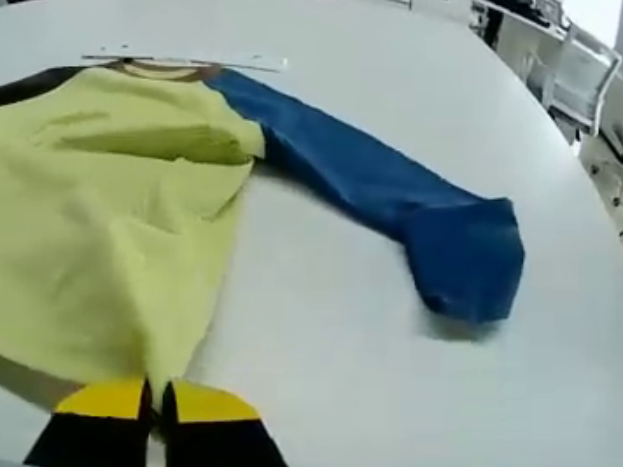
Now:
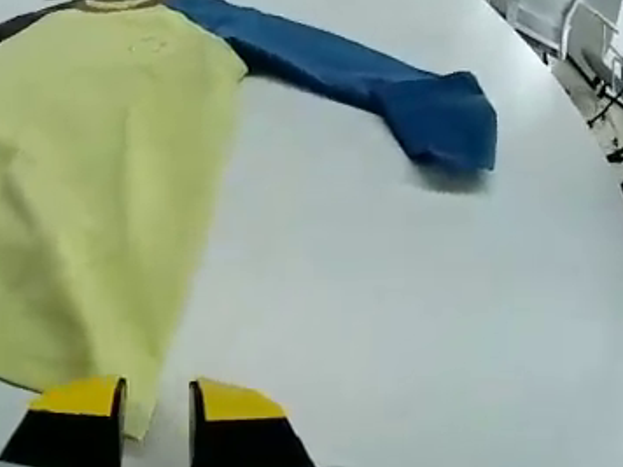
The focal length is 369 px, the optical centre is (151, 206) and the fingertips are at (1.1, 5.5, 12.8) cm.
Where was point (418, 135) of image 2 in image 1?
[436, 274]
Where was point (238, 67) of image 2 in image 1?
[267, 164]
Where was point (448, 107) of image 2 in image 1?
[476, 241]
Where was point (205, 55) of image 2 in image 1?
[236, 145]
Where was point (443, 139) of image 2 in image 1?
[462, 280]
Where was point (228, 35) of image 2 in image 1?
[264, 126]
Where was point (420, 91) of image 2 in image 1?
[449, 220]
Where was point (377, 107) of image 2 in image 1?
[399, 234]
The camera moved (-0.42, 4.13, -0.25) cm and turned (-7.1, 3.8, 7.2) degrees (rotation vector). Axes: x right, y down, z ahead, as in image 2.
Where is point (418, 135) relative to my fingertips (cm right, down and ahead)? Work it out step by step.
Match in image 1: (436, 274)
Lens distortion: too large to triangulate
Depth by eye ≈ 18.6 cm
Right of the camera ≈ 17.0 cm
Down from the camera ≈ -4.5 cm
From the fingertips = (right, down, depth) − fingertips = (17.0, -4.5, 18.6) − (1.1, 5.5, 12.8) = (15.9, -10.0, 5.8) cm
Between the fingers? no
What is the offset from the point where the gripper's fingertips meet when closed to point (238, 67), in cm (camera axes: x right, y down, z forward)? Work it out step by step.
Match in image 1: (267, 164)
Lens distortion: too large to triangulate
Depth by eye ≈ 24.9 cm
Right of the camera ≈ 6.4 cm
Down from the camera ≈ -10.2 cm
From the fingertips = (right, down, depth) − fingertips = (6.4, -10.2, 24.9) − (1.1, 5.5, 12.8) = (5.3, -15.7, 12.1) cm
Between the fingers? no
